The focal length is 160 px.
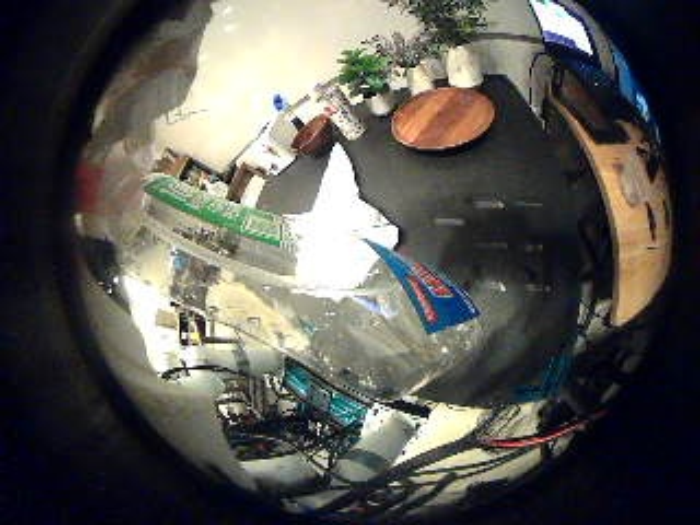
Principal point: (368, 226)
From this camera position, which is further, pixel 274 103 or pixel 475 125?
pixel 274 103

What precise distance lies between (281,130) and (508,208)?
0.89m

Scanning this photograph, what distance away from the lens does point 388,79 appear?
0.35 metres

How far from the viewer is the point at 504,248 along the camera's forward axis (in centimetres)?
21.9

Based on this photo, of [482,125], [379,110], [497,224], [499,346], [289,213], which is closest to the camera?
[499,346]

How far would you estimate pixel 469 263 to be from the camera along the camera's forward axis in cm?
24.0

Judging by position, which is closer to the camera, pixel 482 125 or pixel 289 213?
pixel 482 125

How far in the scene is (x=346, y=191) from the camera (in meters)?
0.37

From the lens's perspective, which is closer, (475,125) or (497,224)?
(497,224)

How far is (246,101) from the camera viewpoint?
671mm

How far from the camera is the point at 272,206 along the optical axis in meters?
0.64

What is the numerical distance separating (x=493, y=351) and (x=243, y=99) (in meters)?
1.42

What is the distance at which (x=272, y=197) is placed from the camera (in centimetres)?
67.4

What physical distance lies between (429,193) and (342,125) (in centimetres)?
35.8

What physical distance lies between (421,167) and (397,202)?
99mm

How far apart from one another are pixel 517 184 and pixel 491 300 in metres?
0.21

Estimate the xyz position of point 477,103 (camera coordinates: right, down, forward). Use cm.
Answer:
(25.6, -28.8, 29.7)

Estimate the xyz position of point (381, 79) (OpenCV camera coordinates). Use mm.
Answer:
(24, -371, 341)

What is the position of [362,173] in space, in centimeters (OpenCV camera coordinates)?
(-2.9, -13.3, 43.9)

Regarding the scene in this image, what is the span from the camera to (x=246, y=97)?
644mm

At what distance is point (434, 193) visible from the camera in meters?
0.32

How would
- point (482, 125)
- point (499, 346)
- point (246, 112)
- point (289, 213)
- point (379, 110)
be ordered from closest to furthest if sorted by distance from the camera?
point (499, 346)
point (482, 125)
point (379, 110)
point (289, 213)
point (246, 112)

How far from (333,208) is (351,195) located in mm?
50
